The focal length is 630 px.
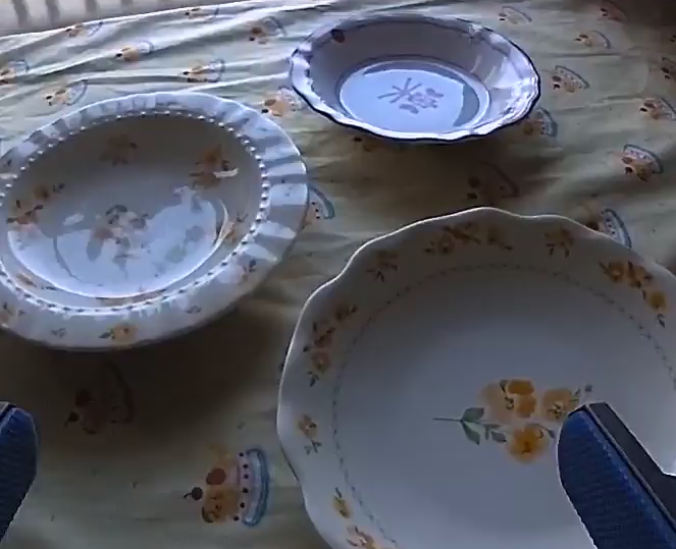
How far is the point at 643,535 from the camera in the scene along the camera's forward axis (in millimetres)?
80

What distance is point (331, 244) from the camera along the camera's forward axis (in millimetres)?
356

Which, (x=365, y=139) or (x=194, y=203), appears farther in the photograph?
(x=365, y=139)

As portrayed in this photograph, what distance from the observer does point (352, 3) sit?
556mm

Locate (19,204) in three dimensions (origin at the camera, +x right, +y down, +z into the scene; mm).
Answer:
(-193, -41, 346)

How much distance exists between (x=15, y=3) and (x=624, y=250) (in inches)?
30.81

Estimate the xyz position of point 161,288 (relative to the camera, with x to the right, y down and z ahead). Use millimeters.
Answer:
(-91, 8, 318)

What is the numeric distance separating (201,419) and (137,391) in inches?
1.44

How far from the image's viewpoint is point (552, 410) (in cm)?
28.1

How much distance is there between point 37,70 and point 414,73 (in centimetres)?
33.1

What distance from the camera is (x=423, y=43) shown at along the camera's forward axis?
18.82 inches

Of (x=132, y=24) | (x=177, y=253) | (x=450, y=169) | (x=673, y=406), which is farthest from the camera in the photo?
(x=132, y=24)

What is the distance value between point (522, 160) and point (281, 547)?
28.8 cm

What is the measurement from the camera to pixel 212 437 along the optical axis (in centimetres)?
27.8

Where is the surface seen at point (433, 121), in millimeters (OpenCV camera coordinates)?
(67, -105, 423)

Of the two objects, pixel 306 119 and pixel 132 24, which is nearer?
pixel 306 119

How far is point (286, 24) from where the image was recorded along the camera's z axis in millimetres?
530

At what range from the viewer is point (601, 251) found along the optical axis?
0.311 meters

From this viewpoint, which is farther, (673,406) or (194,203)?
(194,203)

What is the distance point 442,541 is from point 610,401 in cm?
10.9

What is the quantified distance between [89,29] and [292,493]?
1.588ft

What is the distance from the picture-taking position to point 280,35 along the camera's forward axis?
0.520 m

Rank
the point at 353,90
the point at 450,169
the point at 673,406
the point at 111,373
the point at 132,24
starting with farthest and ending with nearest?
1. the point at 132,24
2. the point at 353,90
3. the point at 450,169
4. the point at 111,373
5. the point at 673,406
